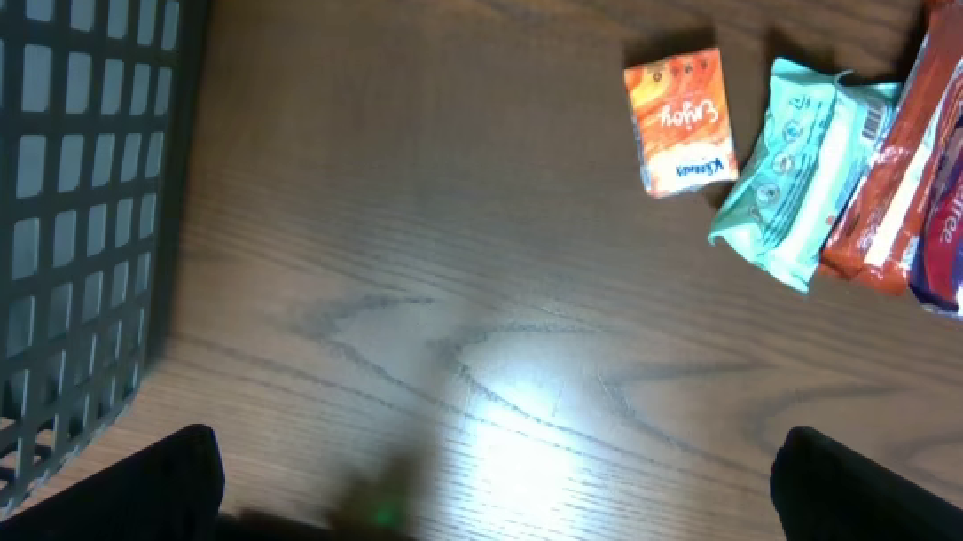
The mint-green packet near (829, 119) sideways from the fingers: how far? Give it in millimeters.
177 right

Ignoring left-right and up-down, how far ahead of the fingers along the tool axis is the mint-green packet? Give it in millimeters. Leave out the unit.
233

